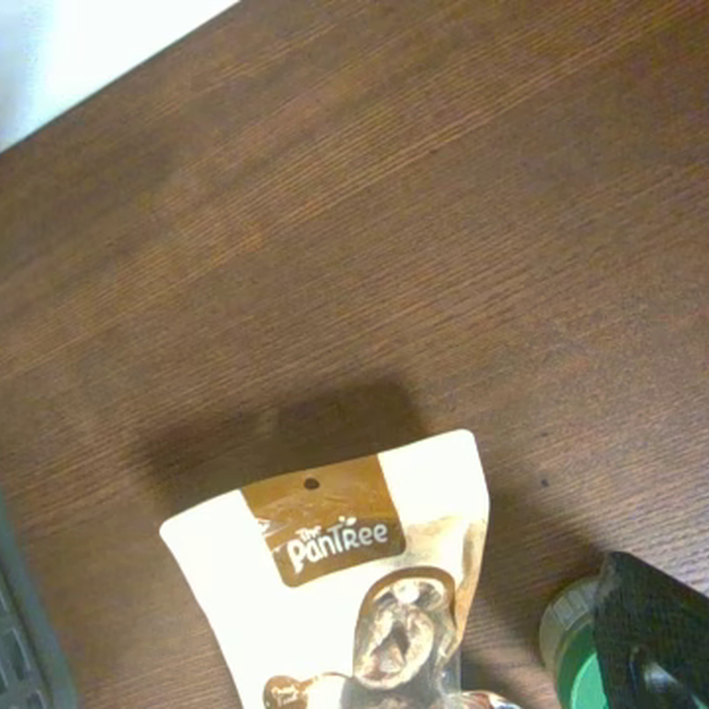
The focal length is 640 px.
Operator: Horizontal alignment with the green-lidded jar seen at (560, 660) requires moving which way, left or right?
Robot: Right
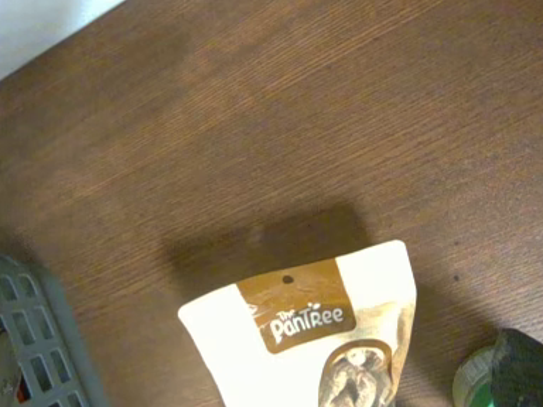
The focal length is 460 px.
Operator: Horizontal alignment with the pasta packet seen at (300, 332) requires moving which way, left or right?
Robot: Right
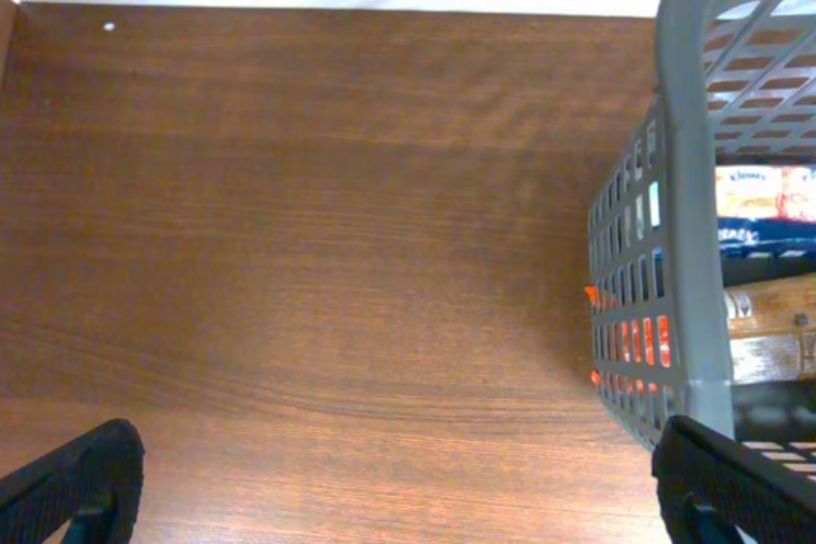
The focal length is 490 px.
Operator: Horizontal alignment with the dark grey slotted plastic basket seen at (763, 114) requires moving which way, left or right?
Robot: Right
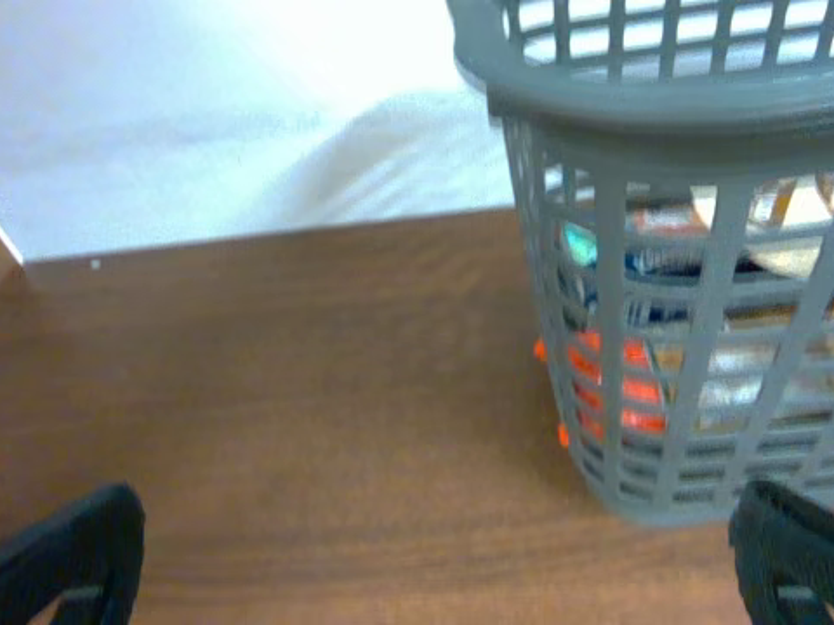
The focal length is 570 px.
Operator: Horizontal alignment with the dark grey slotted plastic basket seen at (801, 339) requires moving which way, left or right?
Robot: Right
